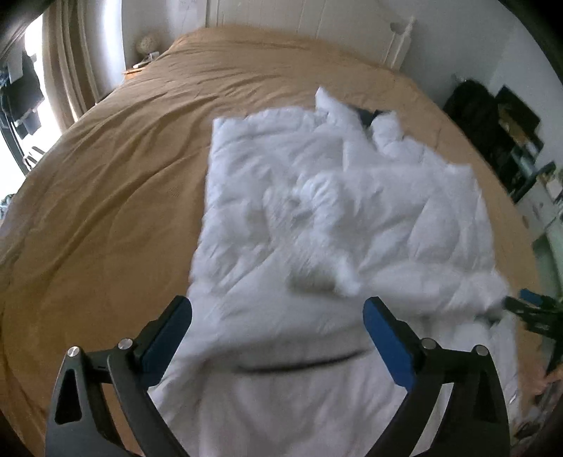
Question: From this vantage point, how far off is the white puffer jacket near x=334, y=218 (cm)? Roughly is fine. Reply in plain English.
Answer: The white puffer jacket near x=334, y=218 is at a depth of 20 cm.

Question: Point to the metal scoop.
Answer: I'd need a view that shows the metal scoop, and this one doesn't.

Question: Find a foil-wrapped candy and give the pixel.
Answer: I don't see a foil-wrapped candy.

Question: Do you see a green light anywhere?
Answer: No

Question: How far into the scene is the tan bed near x=105, y=197, counting from the camera (cm)? Roughly is fine. Reply in plain English.
Answer: The estimated depth of the tan bed near x=105, y=197 from the camera is 22 cm.

Question: Do you think pixel x=311, y=155 or pixel x=151, y=268 is closer to the camera? Reply in plain English.
Answer: Of pixel x=311, y=155 and pixel x=151, y=268, the camera is closer to pixel x=151, y=268.

